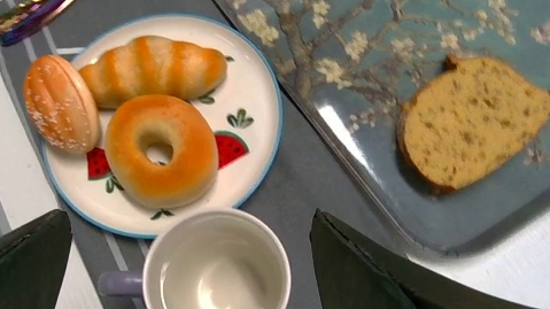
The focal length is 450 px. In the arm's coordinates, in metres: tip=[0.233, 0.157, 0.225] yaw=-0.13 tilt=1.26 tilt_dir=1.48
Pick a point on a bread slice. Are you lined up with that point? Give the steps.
Bread slice: at (480, 113)
Going straight down, the gripper lands at: (232, 291)
Error right in the picture ≈ 0.190 m
Error up in the picture ≈ 0.126 m
Picture right, in the arm's axes = (cos(yaw), sin(yaw)) = (cos(-0.13), sin(-0.13)) = (0.992, -0.130)
Picture up, in the arm's axes = (-sin(yaw), cos(yaw)) = (0.130, 0.992)
Move = error right * picture right + error up * picture up = 0.190 * (0.992, -0.130) + 0.126 * (0.130, 0.992) = (0.205, 0.100) m
New position = tip + move = (0.233, 0.157) + (0.205, 0.100) = (0.438, 0.257) m
Distance to move = sqrt(0.205^2 + 0.100^2) = 0.228 m
Lined up (within 0.02 m)? 0.228 >= 0.02, so no
